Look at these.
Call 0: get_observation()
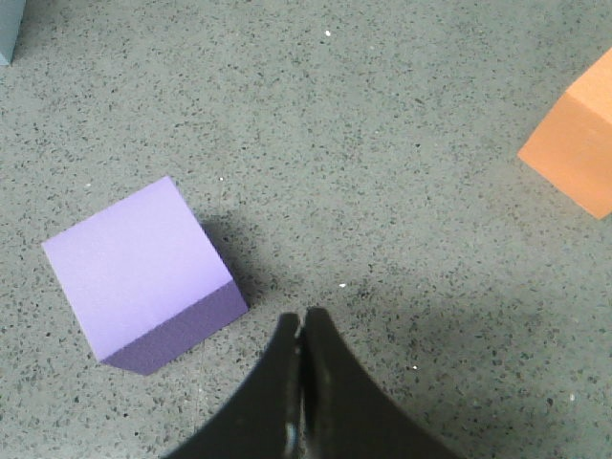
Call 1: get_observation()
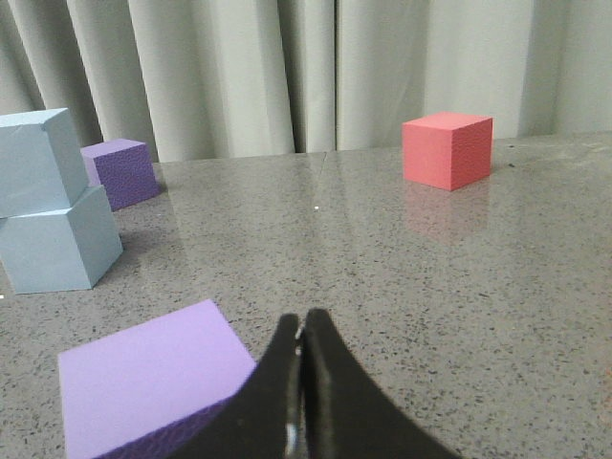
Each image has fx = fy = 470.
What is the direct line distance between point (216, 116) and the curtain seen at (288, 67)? 122 mm
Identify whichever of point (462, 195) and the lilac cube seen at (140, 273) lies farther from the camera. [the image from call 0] point (462, 195)
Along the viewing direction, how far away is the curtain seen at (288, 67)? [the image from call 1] 616 mm
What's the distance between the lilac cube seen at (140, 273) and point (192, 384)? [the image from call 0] 73 mm
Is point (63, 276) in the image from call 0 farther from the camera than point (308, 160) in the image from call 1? no
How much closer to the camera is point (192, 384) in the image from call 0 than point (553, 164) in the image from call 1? 251 mm
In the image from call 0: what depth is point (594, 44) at 324 mm
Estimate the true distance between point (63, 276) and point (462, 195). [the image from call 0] 213 mm
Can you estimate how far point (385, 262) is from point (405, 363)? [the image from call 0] 54 mm
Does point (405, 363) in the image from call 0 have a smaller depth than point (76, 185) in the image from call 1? yes
